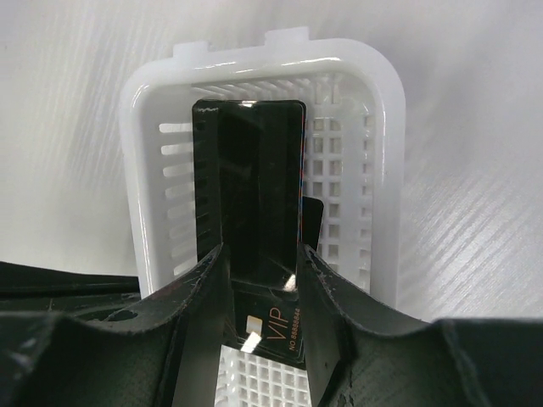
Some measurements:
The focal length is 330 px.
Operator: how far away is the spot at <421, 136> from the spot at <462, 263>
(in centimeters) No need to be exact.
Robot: Straight line: 5 centimeters.
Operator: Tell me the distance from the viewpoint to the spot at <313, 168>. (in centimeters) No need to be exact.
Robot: Somewhere near 14 centimeters.
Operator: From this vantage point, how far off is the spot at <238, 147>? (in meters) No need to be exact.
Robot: The camera is 0.15 meters from the spot at <238, 147>.
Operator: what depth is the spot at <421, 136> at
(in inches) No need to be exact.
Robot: I'd estimate 5 inches.
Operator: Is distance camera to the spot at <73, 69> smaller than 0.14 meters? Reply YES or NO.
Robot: NO
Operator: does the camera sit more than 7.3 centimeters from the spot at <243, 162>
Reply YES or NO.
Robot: YES
